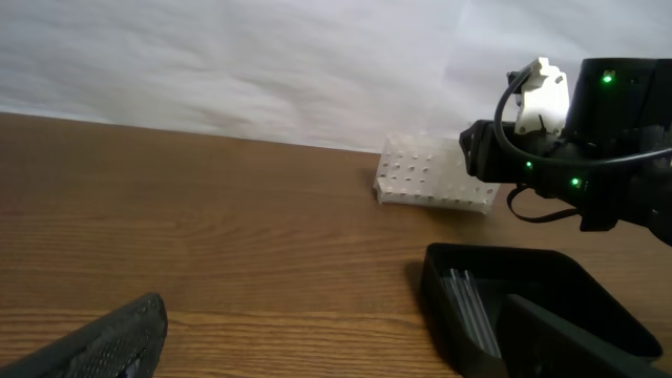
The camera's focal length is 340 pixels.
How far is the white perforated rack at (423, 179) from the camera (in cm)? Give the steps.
Real size ≈ 10.1 cm
Edges: (434, 206), (441, 138)
Apparent size = √((441 − 434)² + (206 − 138)²) = 68 px
Depth = focal length × real size / apparent size = 340 × 10.1 / 68 = 50.5 cm
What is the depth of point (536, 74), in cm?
34.6
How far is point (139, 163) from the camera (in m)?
0.493
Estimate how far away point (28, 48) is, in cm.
51.9
